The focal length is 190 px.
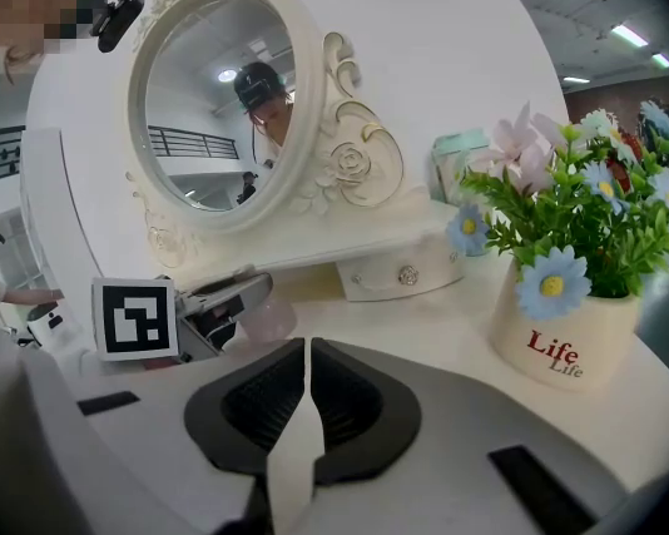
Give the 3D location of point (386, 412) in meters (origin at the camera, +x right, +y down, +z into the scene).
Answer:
(0.018, 0.048, 0.054)

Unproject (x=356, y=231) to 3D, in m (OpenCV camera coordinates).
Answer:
(0.035, -0.056, 0.291)

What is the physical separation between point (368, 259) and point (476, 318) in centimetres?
14.3

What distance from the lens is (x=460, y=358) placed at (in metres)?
0.158

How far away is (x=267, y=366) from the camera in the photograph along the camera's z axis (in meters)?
0.077

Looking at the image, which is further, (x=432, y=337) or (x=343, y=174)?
(x=343, y=174)

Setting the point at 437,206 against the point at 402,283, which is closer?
the point at 402,283

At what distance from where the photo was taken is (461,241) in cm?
12.6

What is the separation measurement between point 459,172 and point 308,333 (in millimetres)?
243

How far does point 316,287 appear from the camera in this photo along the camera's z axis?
1.127ft

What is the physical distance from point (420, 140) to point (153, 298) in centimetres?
41.3

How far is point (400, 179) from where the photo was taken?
0.960 ft

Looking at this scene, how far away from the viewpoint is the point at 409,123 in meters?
0.257

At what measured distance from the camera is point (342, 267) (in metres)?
0.254

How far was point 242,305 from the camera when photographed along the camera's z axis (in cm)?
19.0

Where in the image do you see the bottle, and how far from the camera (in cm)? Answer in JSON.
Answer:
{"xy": [268, 321], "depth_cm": 24.8}

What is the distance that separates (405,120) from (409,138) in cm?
3.0
